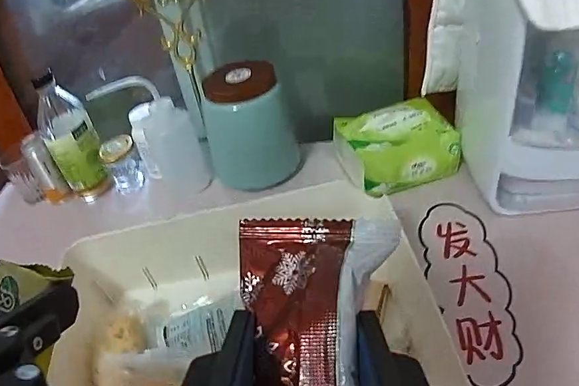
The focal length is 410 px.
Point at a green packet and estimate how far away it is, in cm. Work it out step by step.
Position in the image: (392, 150)
Opposite edges: (388, 107), (409, 187)
Size in the image = √((409 - 388)² + (187 - 107)²) = 83 px
Real size ≈ 9.5 cm
Distance from the camera = focal length × real size / size in the image = 410 × 9.5 / 83 = 46.9 cm
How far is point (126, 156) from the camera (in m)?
0.507
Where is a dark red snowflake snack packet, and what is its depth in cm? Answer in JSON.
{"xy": [303, 273], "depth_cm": 11.7}
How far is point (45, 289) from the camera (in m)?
0.137
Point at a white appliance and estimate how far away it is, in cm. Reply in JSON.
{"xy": [566, 41], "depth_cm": 28.0}
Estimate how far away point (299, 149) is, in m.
0.509
